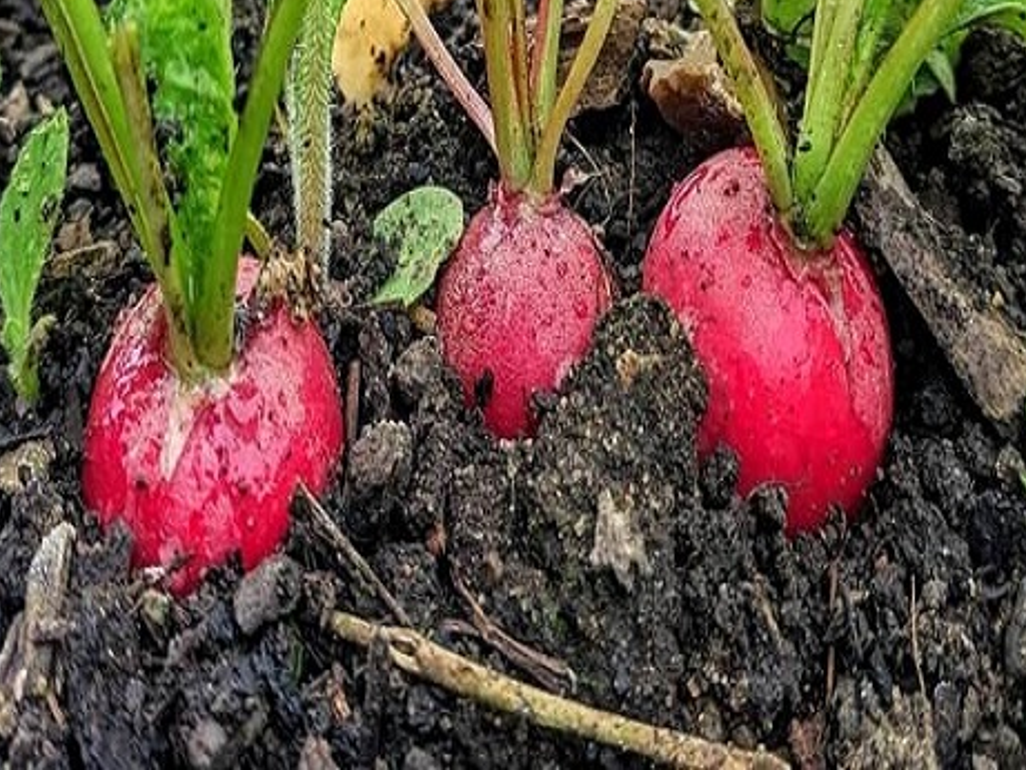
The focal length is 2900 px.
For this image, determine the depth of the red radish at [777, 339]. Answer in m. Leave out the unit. 0.372
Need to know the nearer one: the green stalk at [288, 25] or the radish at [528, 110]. green stalk
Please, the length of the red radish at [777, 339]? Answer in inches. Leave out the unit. 1.9
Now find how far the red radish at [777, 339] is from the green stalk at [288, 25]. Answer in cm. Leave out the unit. 8.1
